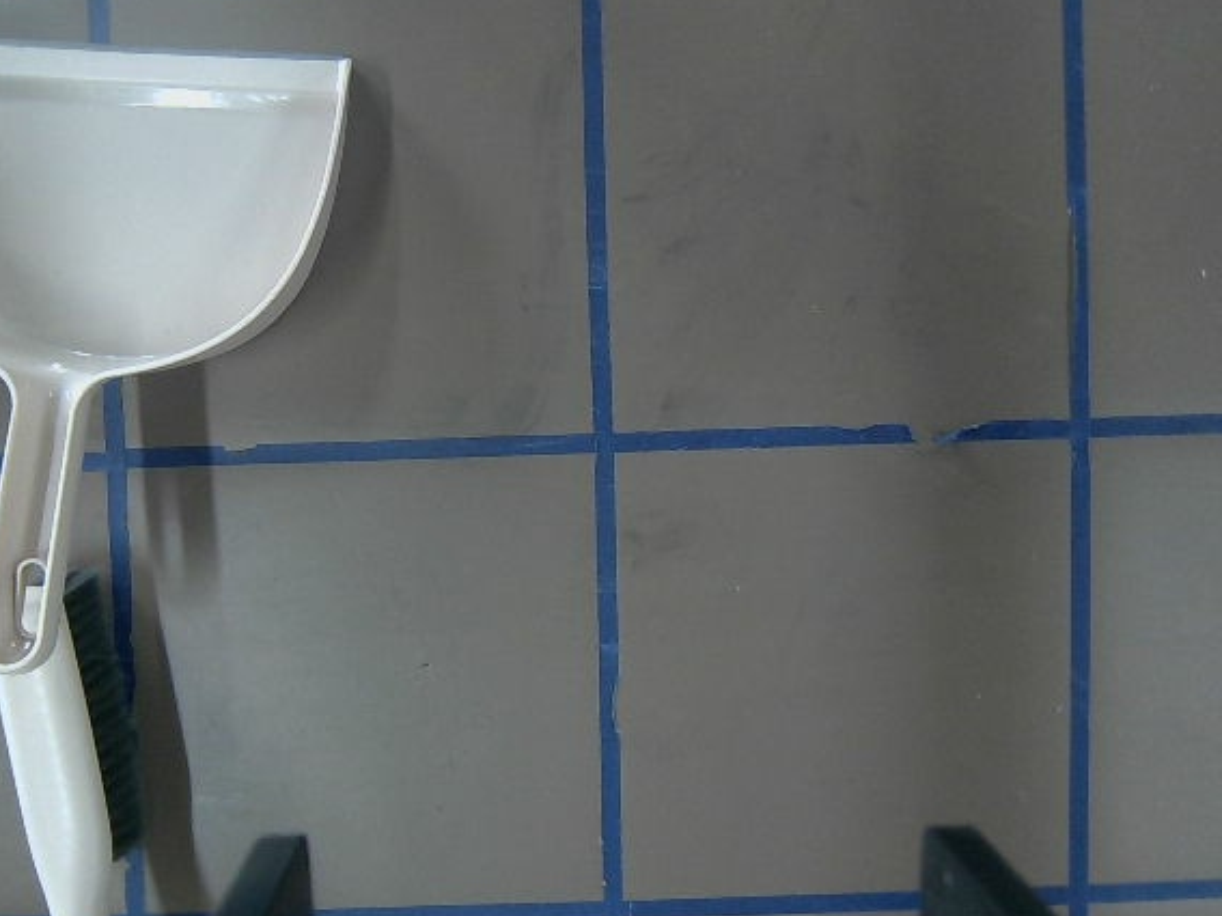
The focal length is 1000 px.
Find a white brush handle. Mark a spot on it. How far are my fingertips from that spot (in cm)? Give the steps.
Where the fingertips would meet: pixel (612, 859), depth ≈ 16.0 cm
White brush handle: pixel (42, 701), depth ≈ 45.1 cm
Forward = object depth - fingertip depth = 45.1 - 16.0 = 29.1 cm
Right of the fingertips ≈ -23.9 cm
Down from the fingertips ≈ 3.8 cm
Distance = √(forward² + right² + down²) = √(29.1² + (-23.9)² + 3.8²) = 37.8 cm
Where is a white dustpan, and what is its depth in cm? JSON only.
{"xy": [74, 216], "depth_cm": 49.2}
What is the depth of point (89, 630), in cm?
48.5
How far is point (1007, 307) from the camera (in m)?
0.491
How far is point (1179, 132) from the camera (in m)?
0.485
